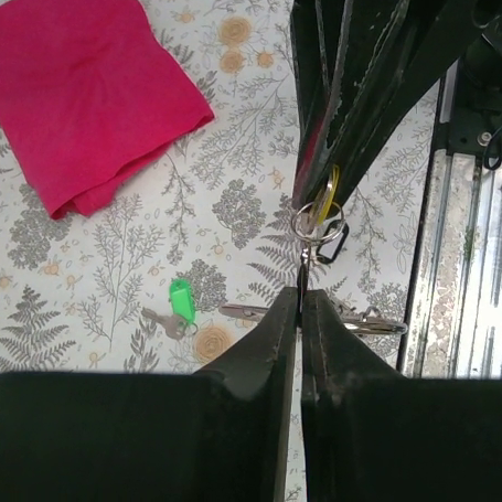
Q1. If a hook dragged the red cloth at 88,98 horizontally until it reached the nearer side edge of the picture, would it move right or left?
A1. left

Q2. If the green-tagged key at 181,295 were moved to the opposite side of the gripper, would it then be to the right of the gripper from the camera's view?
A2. yes

